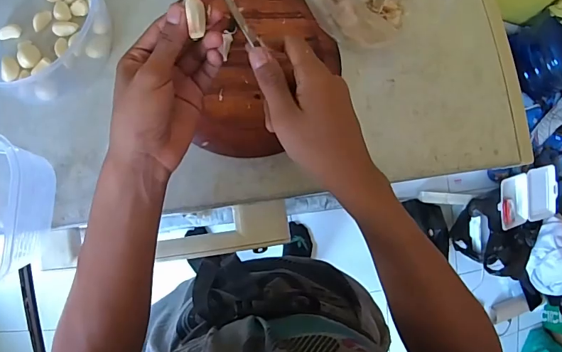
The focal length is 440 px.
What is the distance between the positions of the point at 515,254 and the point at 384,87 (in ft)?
3.655

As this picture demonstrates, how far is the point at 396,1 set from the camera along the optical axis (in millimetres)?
462

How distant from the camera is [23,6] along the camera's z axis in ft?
1.362

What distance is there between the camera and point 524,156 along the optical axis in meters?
0.484

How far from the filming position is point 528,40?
50.81 inches

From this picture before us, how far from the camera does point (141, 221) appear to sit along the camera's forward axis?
1.056 ft

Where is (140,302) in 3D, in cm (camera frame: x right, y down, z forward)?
(-11.4, 10.4, 33.7)

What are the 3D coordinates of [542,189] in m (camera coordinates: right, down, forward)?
(0.930, 0.036, 1.344)

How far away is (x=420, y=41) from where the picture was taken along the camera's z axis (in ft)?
1.535

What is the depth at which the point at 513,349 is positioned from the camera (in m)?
1.459

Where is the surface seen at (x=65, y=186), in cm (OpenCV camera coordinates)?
(-22.0, 1.0, 41.0)

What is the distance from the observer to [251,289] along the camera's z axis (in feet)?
1.486

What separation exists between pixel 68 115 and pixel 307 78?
25.4 centimetres

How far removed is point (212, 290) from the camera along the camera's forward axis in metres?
0.451
